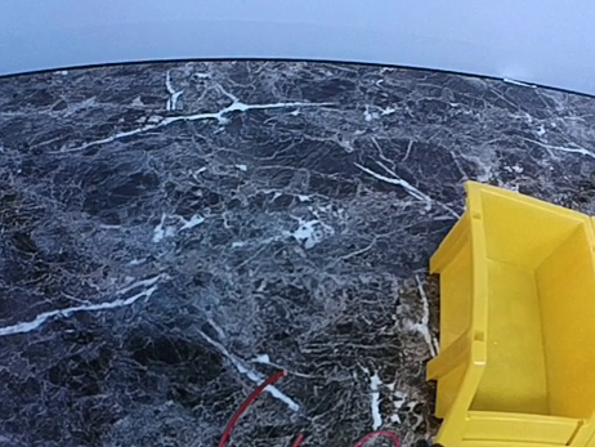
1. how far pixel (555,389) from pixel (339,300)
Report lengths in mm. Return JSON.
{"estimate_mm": 187}
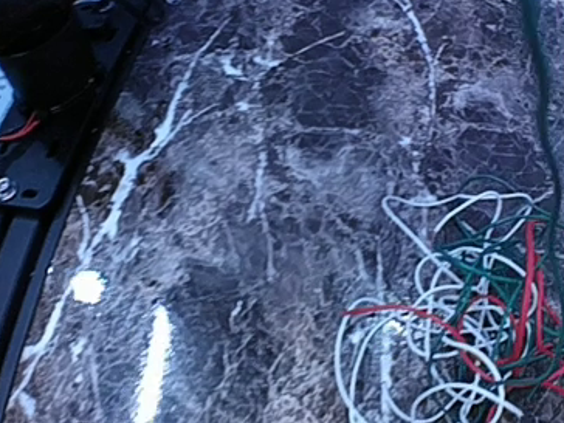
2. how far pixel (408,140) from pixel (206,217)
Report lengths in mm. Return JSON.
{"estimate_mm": 128}
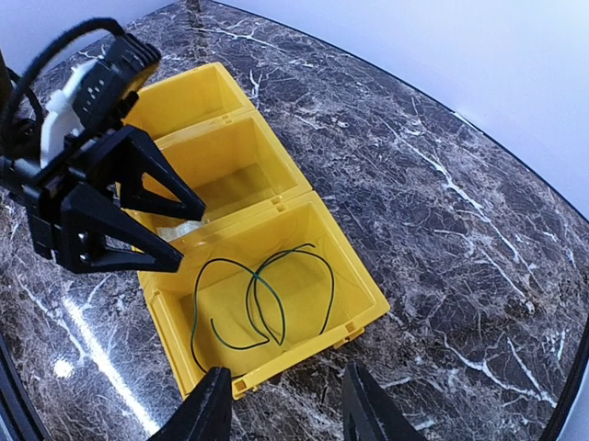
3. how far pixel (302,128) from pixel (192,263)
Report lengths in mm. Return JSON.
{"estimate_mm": 250}
